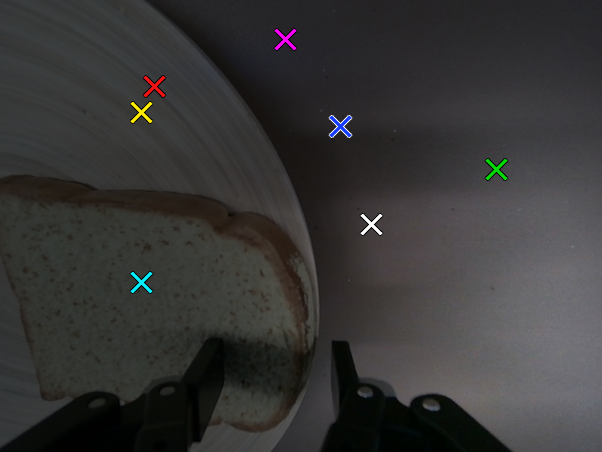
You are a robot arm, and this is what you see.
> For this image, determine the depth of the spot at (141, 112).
approximately 139 mm
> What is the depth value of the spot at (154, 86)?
approximately 131 mm
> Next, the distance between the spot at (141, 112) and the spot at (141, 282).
approximately 67 mm
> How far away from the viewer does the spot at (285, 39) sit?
approximately 153 mm
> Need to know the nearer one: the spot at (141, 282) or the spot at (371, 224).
the spot at (141, 282)
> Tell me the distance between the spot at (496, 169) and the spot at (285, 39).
approximately 112 mm
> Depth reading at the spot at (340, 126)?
approximately 164 mm
